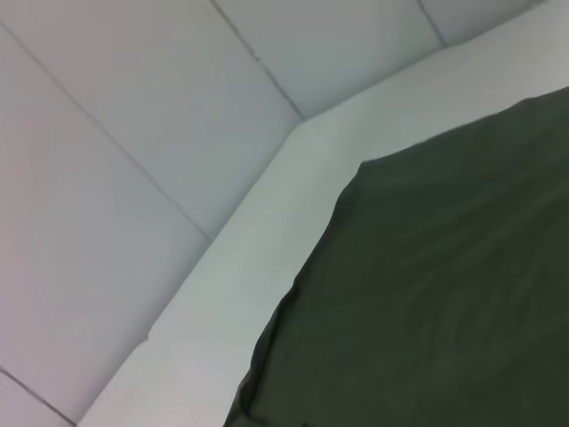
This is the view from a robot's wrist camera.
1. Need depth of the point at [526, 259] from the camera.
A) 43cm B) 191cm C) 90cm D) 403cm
A)
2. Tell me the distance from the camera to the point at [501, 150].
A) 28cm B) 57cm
B)
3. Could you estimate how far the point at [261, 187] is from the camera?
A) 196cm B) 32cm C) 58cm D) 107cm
D)
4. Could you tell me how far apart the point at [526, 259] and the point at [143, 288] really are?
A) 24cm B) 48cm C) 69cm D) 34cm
C)
